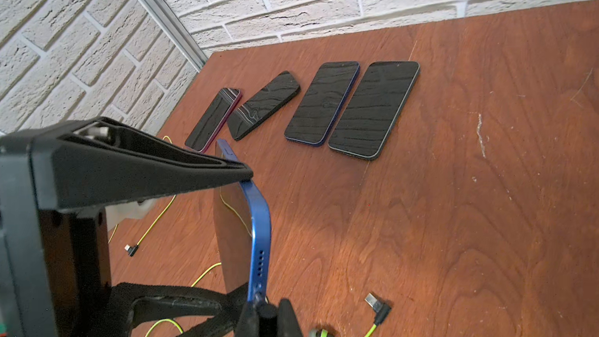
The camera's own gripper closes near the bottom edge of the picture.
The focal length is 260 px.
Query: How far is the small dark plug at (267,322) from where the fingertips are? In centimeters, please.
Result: 1.7 cm
